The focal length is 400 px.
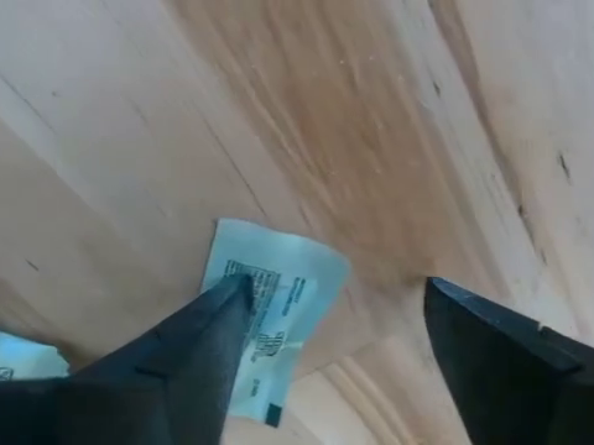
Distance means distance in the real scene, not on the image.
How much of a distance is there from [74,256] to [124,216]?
0.045 ft

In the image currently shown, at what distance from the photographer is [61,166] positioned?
2.87 inches

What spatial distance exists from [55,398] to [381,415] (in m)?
0.098

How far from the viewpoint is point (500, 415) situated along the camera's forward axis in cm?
7.1

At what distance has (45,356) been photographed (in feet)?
0.272

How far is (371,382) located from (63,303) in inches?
3.02

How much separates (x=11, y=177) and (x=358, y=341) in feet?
0.268

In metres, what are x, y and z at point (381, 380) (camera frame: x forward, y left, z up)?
(0.106, -0.023, -0.042)

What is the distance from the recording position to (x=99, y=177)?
0.245 ft

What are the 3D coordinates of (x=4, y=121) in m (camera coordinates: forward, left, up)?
(0.069, 0.050, 0.017)

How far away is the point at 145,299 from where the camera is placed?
8.8 centimetres

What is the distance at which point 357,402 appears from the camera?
0.109m

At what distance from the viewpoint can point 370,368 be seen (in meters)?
0.104

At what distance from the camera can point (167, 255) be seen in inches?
3.28

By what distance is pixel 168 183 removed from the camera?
0.077m

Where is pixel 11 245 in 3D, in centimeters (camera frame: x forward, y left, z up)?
(7.8, 5.6, -0.4)
